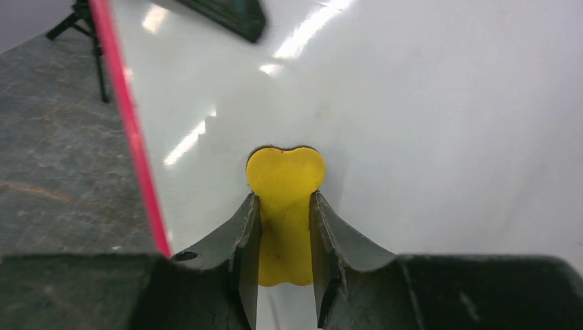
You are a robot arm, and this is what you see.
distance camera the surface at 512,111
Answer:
6.6 inches
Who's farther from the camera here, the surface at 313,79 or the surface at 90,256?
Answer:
the surface at 313,79
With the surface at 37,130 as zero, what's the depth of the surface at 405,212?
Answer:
-6.7 inches
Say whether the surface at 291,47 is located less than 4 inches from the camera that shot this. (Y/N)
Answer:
N
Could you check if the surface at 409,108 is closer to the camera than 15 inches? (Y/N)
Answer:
Y
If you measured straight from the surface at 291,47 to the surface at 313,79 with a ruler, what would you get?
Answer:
0.7 inches
